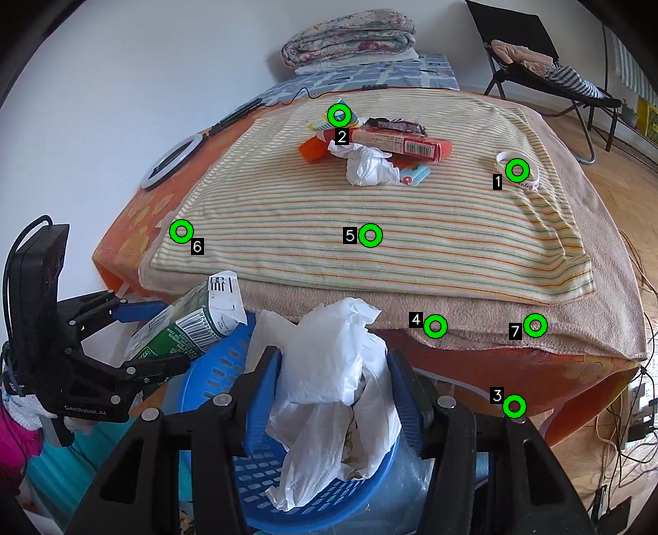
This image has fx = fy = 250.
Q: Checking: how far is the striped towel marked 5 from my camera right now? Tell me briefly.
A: Close to 22.3 cm.
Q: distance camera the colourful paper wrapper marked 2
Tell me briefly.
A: Estimated at 19.6 cm.
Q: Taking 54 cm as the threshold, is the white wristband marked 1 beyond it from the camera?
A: No
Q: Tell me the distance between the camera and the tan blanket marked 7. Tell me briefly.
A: Around 14.2 cm.
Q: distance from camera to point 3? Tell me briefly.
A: About 24.5 cm from the camera.
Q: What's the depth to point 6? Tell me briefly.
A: 31.9 cm or so.
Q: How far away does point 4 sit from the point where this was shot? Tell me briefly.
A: Roughly 16.5 cm from the viewpoint.
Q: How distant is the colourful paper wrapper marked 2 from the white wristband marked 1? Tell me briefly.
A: Approximately 22.4 cm.
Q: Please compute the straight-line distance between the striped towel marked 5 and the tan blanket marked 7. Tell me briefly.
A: About 16.1 cm apart.
